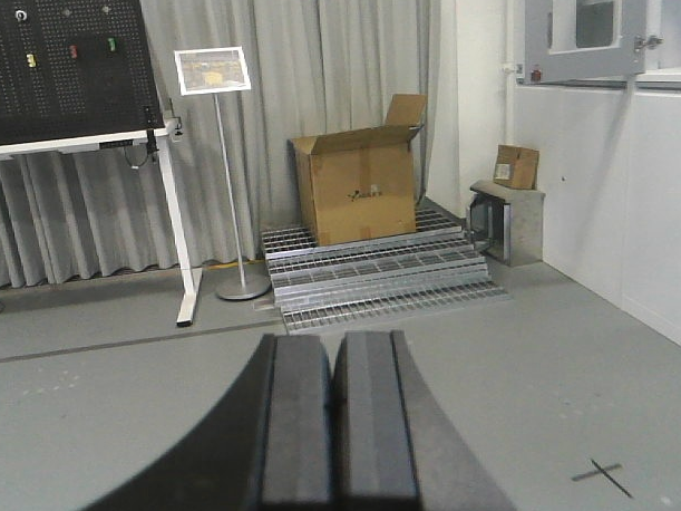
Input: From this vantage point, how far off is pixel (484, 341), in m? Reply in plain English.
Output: Looking through the camera, pixel (484, 341) is about 2.08 m away.
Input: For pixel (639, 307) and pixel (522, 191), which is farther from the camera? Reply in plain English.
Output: Between pixel (522, 191) and pixel (639, 307), the one that lies farther from the camera is pixel (522, 191).
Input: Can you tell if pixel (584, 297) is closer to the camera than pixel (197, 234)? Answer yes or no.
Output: yes
